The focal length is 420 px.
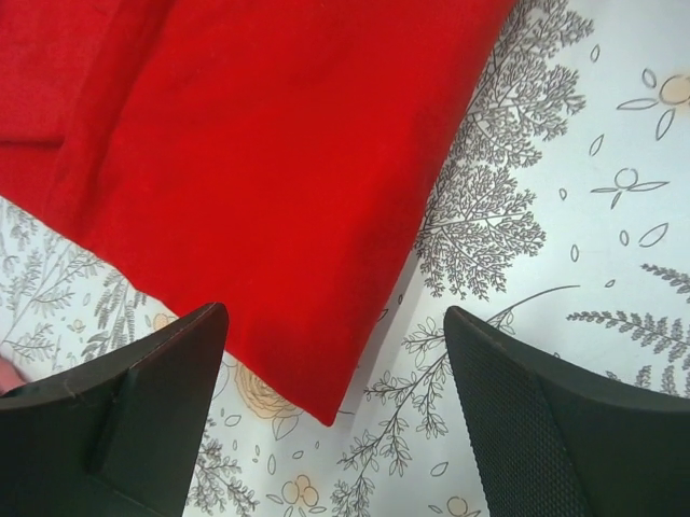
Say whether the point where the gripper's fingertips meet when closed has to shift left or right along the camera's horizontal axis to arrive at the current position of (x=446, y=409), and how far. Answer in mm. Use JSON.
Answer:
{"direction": "right", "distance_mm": 43}

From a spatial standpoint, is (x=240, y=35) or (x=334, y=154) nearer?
(x=334, y=154)

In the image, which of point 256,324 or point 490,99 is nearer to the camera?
point 490,99

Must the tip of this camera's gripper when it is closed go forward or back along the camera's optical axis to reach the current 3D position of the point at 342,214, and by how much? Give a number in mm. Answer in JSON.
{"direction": "forward", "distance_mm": 22}

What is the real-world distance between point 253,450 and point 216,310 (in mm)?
90

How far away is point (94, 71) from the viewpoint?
0.753 ft

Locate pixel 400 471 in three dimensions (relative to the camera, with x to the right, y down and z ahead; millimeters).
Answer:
(25, 82, 166)

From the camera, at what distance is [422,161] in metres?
0.157

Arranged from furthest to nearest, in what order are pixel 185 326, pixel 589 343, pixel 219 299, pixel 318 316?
pixel 219 299
pixel 318 316
pixel 589 343
pixel 185 326

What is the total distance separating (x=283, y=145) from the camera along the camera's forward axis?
192 mm

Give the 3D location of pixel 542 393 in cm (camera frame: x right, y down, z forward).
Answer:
(3.9, 2.5, 7.8)

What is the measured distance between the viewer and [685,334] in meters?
0.131

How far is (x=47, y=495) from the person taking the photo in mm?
64

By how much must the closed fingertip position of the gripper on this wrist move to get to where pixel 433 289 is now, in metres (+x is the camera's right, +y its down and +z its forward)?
(0.039, -0.008, 0.015)

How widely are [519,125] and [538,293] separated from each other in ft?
0.204

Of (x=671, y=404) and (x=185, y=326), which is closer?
(x=671, y=404)

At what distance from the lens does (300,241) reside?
0.595ft

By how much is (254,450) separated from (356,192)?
12.6 centimetres

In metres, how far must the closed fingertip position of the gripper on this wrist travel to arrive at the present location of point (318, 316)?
0.022

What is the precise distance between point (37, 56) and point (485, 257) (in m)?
0.305

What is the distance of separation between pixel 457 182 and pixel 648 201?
6.3 centimetres

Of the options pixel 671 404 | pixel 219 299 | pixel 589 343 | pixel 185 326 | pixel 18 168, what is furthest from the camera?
pixel 18 168

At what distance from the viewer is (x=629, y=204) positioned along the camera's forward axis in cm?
14.0

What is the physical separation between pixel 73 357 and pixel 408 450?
8.03 inches

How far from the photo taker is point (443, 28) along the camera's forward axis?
0.500 ft

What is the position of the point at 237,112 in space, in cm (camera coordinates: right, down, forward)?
(-4.8, -7.2, 20.3)

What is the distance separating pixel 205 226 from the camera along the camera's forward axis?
0.677 feet
